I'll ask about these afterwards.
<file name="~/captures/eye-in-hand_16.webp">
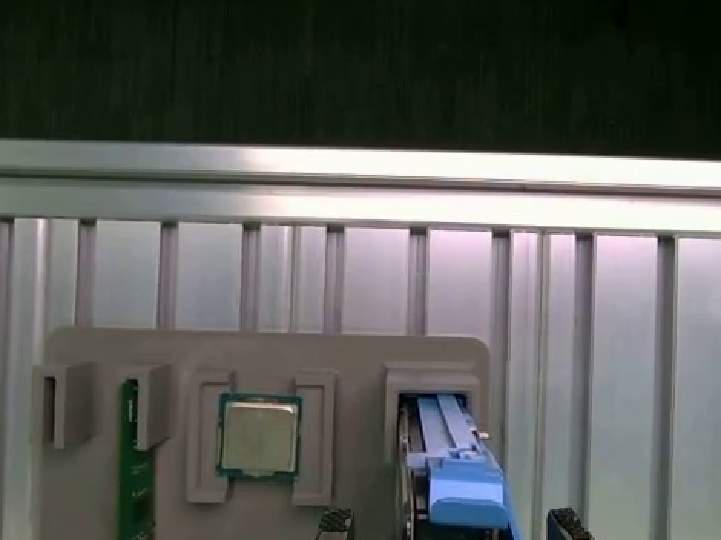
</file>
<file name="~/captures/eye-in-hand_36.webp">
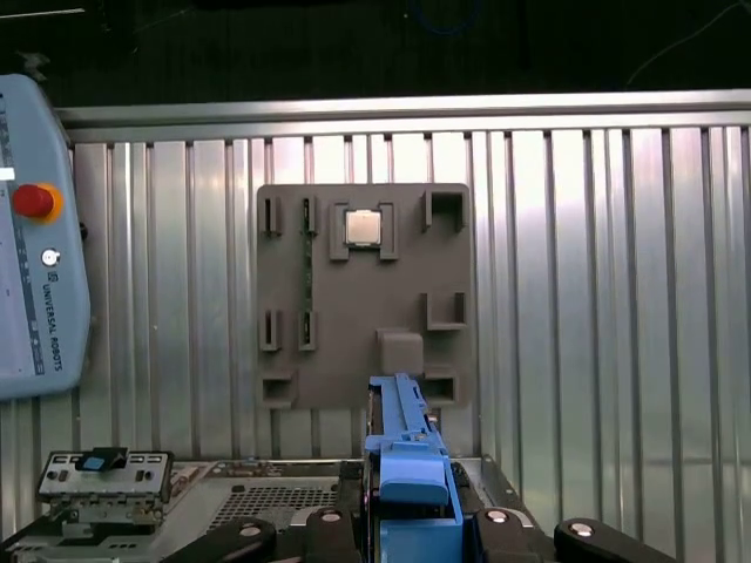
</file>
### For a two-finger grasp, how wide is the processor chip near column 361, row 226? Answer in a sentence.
My estimate is 3.2 centimeters.

